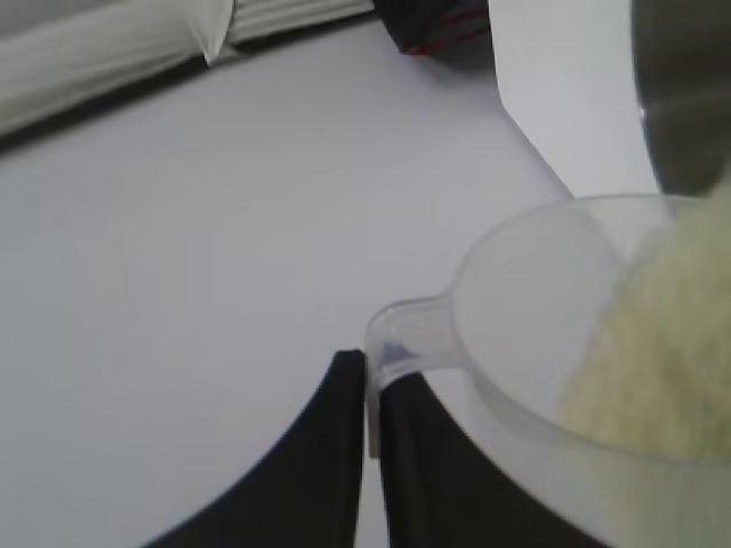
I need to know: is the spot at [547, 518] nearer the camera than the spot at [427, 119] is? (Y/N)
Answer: Y
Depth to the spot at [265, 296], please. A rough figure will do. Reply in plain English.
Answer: Relative to the camera, the spot at [265, 296] sits at a depth of 74 centimetres.
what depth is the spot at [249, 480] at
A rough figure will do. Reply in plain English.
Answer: From the lens, the spot at [249, 480] is about 8 centimetres away.
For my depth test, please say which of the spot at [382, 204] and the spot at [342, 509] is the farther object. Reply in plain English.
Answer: Of the spot at [382, 204] and the spot at [342, 509], the more distant from the viewpoint is the spot at [382, 204].
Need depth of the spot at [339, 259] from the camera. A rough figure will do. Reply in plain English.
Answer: In camera coordinates, the spot at [339, 259] has a depth of 76 centimetres.
